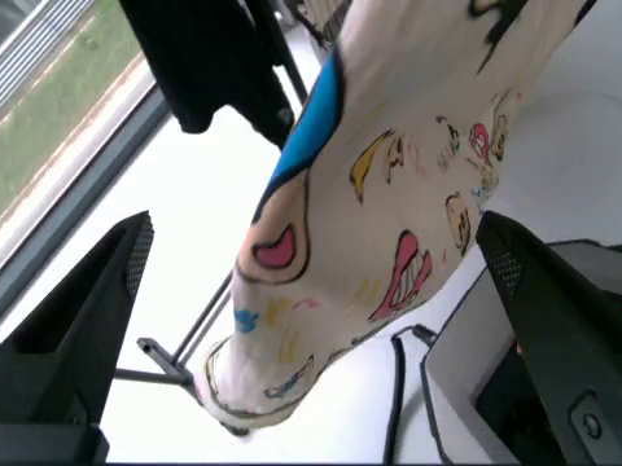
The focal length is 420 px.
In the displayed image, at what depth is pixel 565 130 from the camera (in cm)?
116.9

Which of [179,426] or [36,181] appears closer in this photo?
[179,426]

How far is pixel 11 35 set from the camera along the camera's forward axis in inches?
44.47

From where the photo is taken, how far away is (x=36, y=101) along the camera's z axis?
49.71 inches

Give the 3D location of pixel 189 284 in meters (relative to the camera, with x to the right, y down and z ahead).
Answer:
(-0.373, 0.159, 1.279)

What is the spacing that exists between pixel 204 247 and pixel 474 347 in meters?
0.854

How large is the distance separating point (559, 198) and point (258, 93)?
2.626 feet

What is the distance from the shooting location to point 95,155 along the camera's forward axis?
150.8cm

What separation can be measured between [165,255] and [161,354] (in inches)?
12.89

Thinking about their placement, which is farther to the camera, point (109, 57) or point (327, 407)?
point (109, 57)

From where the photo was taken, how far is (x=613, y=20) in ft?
4.159

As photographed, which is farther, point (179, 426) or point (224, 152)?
point (224, 152)

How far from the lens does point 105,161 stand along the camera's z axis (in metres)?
1.526

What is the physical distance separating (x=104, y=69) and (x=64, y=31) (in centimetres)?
17.1

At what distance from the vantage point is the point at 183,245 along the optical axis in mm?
1349

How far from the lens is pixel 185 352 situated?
3.898 ft

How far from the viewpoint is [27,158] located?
1.316 m

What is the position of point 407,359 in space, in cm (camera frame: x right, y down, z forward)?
(22.6, 29.9, 101.7)

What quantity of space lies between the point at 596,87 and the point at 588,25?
0.220 meters

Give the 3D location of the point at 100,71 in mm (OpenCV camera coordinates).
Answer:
(-713, -547, 1381)

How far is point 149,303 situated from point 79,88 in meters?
0.756
